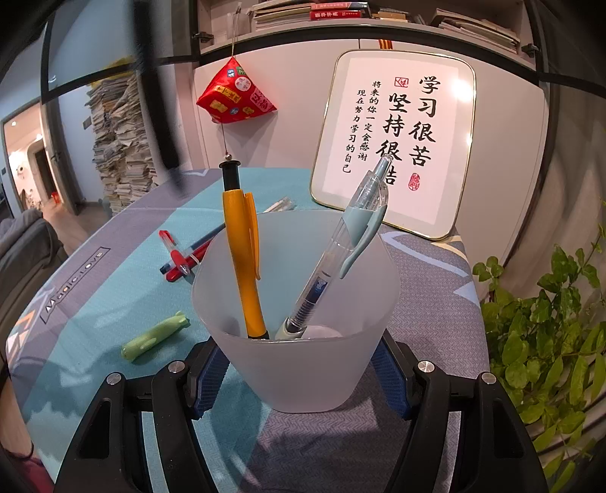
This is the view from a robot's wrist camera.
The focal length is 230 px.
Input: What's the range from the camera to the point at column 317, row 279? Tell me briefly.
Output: Close to 9.6 centimeters.
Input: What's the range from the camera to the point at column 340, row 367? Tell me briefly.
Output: Close to 7.5 centimeters.
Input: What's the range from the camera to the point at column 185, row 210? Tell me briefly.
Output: Close to 33.1 centimeters.
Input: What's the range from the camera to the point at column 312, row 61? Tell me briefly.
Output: Close to 42.7 centimeters.
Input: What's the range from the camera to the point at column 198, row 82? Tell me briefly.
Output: Close to 53.5 centimeters.
